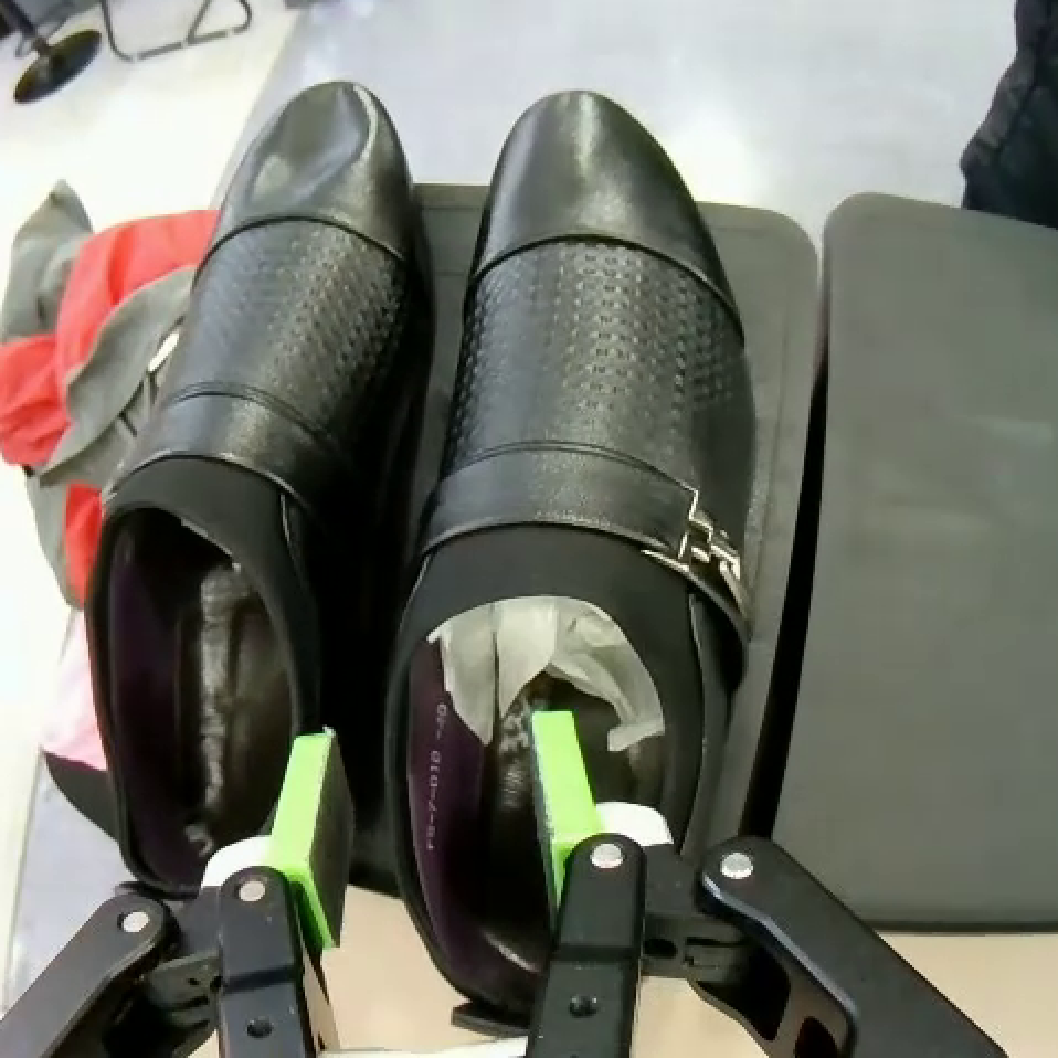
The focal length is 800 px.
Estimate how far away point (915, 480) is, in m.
0.226
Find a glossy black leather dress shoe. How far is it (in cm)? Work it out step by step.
Position in the image: (599, 456)
Endpoints: (422, 528), (740, 592)
Size in pixels = √((740 - 422)² + (592 - 528)²) = 324 px
True size ≈ 7.5 cm
Distance from the camera = focal length × true size / size in pixels = 800 × 7.5 / 324 = 18.5 cm
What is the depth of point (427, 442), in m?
0.266
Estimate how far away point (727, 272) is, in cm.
24.6
